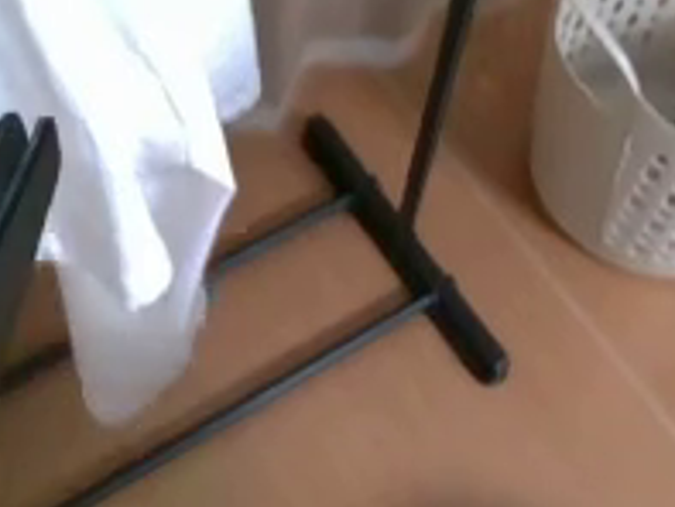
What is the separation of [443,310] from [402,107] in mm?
310

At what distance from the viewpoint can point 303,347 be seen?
1.29 meters

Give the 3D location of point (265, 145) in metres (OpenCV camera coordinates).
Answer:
(-0.089, -0.138, 1.422)

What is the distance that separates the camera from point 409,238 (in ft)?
4.32

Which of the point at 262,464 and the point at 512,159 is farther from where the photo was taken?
the point at 512,159

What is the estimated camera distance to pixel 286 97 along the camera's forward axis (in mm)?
1410

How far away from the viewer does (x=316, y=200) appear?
1.38 m

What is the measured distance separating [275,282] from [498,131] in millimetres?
366

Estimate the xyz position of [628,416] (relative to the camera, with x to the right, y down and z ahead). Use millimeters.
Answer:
(332, 183, 1274)

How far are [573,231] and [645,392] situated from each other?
0.676 ft

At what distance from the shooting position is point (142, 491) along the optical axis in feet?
3.94

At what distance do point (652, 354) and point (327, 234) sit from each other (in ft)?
1.35

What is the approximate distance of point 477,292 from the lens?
52.73 inches

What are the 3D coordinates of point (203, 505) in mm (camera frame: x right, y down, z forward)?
(-138, 262, 1197)

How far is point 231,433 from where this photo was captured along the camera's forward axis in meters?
1.24

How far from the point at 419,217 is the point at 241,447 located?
361 millimetres

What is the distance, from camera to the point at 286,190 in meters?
1.39

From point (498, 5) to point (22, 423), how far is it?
84.8 cm

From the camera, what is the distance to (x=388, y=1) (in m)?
1.41
